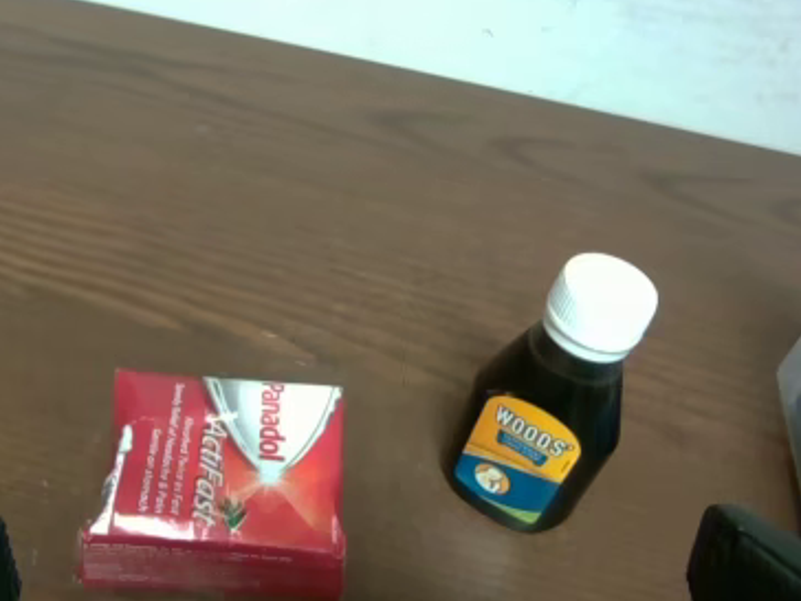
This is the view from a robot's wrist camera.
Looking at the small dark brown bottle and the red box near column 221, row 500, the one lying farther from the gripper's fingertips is the small dark brown bottle.
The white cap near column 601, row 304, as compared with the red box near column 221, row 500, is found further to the right in the image.
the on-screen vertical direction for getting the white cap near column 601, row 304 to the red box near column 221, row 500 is down
